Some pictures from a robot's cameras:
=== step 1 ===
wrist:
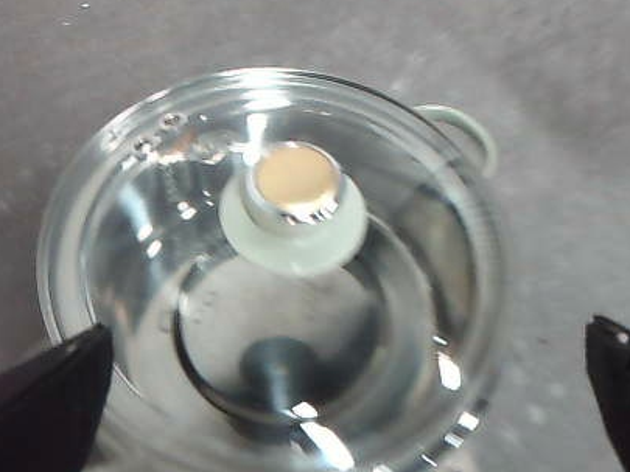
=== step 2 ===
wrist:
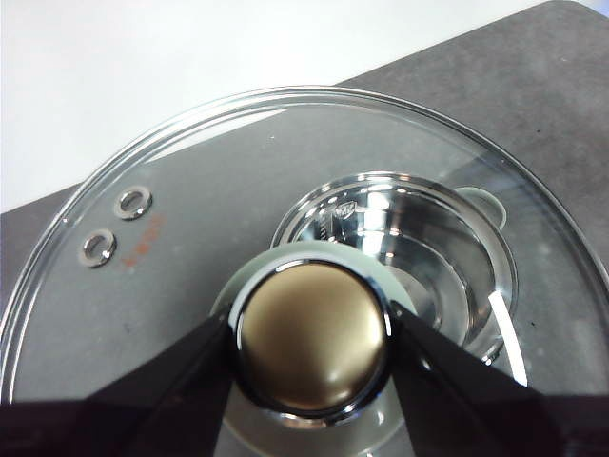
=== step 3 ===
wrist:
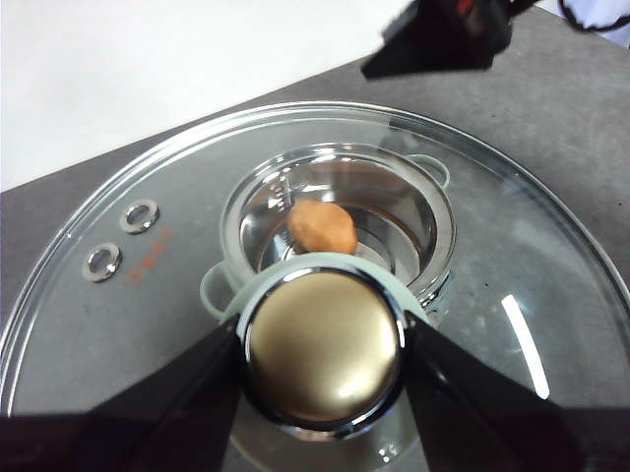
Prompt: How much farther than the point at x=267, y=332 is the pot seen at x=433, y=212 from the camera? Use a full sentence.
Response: How much farther the pot seen at x=433, y=212 is than the point at x=267, y=332 from the camera: 36.3 cm.

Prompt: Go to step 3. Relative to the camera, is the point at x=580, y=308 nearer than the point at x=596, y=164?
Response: yes

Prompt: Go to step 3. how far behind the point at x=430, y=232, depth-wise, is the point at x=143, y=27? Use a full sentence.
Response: The distance from the camera to the point at x=143, y=27 minus the distance to the point at x=430, y=232 comes out to 16.7 cm.

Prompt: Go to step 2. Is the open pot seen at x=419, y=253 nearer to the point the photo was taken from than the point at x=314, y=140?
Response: yes

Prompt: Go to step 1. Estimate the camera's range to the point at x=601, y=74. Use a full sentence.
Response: The depth of the point at x=601, y=74 is 65.0 cm.

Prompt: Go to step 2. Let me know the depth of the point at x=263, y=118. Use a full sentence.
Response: The point at x=263, y=118 appears at a camera distance of 77.0 cm.

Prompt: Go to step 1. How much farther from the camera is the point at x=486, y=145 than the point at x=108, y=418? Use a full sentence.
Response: From the camera, the point at x=486, y=145 is more distant than the point at x=108, y=418 by 12.3 cm.

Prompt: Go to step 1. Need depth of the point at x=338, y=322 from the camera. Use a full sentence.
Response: The distance from the camera to the point at x=338, y=322 is 48.4 cm.

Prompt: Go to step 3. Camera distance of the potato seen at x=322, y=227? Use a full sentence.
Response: The potato seen at x=322, y=227 is at a depth of 46.3 cm.

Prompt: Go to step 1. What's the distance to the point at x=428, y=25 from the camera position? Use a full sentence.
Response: The point at x=428, y=25 appears at a camera distance of 66.6 cm.

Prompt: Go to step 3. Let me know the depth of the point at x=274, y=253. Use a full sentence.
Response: The point at x=274, y=253 is at a depth of 52.8 cm.

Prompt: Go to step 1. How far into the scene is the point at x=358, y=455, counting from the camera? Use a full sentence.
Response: The point at x=358, y=455 sits 32.1 cm from the camera.

